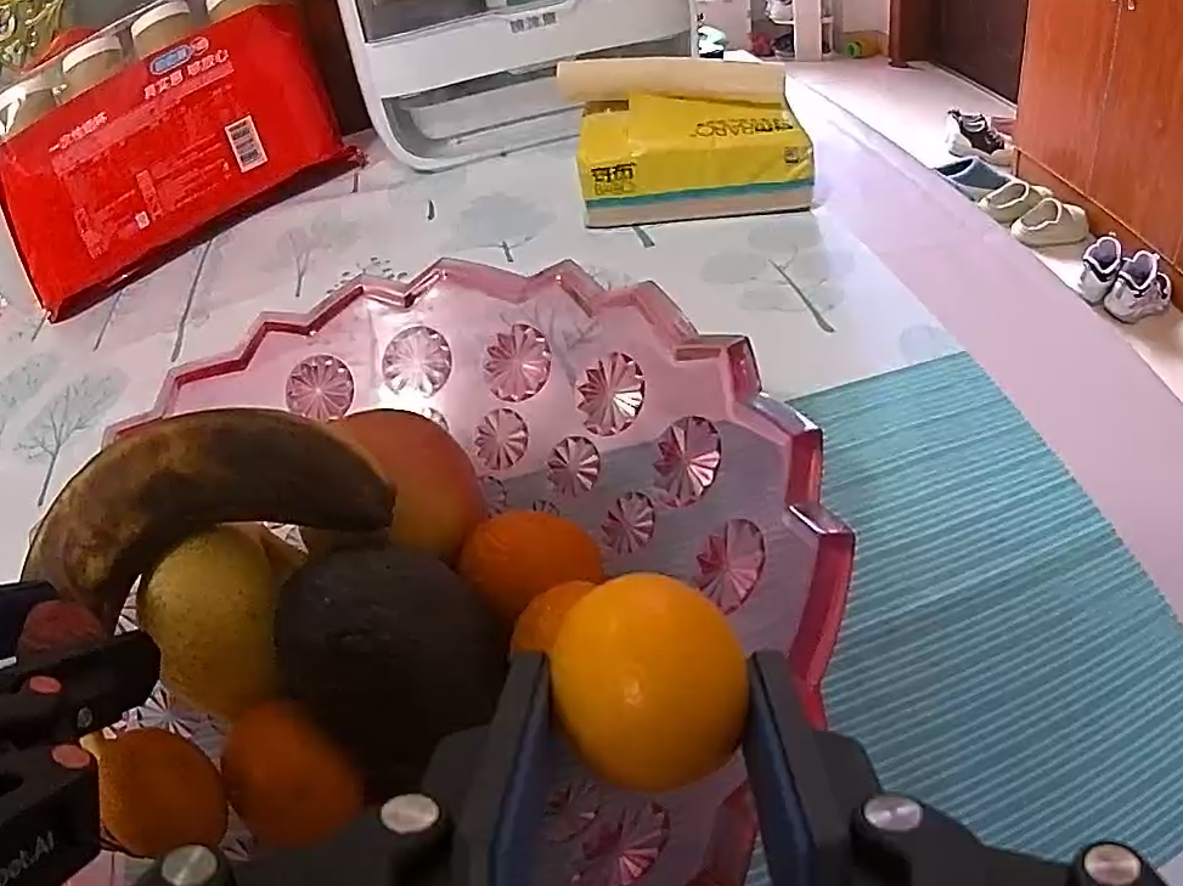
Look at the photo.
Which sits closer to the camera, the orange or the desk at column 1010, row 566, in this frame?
the orange

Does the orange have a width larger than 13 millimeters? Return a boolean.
true

